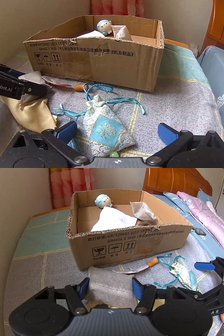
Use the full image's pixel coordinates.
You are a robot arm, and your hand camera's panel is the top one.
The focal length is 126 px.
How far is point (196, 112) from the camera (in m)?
0.164
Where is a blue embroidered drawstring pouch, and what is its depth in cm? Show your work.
Position in the image: (107, 130)
Opposite edges: (88, 139), (117, 117)
Apparent span = sqrt((117 - 88)^2 + (139 - 117)^2) = 36 px
Physical span: about 4.0 cm
Distance from the camera = focal length * physical span / apparent span = 126 * 4.0 / 36 = 14.0 cm
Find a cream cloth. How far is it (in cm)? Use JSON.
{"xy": [33, 113], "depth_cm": 14.3}
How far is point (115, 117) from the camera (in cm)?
14.3
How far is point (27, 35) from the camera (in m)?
0.337
